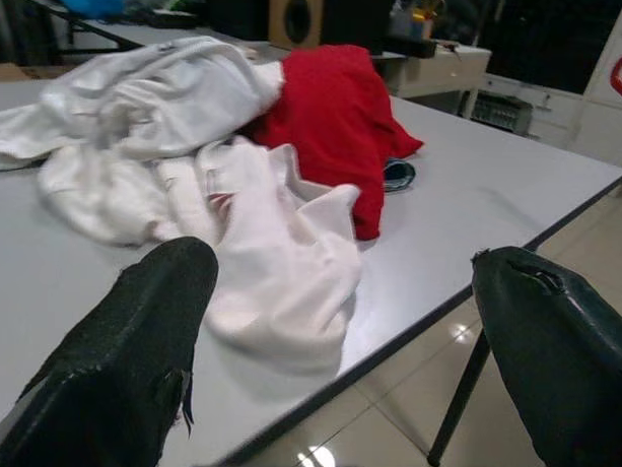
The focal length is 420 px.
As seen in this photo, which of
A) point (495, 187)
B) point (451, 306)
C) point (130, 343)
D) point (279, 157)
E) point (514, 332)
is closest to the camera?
point (130, 343)

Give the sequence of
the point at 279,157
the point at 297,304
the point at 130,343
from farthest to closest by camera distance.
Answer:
the point at 279,157, the point at 297,304, the point at 130,343

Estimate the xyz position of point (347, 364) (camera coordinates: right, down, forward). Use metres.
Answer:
(0.019, 0.070, 0.220)

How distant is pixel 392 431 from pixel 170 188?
2.693ft

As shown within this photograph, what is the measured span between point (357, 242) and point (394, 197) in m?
0.10

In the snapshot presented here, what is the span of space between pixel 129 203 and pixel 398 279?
202 mm

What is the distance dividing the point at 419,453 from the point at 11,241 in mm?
887

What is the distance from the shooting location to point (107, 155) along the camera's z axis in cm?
35.7

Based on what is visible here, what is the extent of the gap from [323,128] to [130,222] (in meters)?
0.18

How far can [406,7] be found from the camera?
1135 mm

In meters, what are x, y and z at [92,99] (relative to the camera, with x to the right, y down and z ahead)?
(-0.204, -0.125, 0.382)

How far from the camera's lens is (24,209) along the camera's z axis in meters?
0.32

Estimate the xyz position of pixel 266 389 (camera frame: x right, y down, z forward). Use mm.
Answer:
(-23, 79, 209)

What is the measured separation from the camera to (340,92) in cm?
39.0

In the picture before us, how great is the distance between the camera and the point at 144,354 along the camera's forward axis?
6.5 cm

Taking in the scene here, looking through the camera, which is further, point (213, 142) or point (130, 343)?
point (213, 142)

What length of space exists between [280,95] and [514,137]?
0.41m

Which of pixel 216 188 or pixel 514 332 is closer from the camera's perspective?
pixel 514 332

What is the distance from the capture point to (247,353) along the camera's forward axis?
8.72 inches

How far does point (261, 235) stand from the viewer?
27.1 cm

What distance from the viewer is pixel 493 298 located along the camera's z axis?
9.0 centimetres

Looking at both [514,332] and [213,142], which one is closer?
[514,332]

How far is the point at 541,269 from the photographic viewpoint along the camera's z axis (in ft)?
0.25
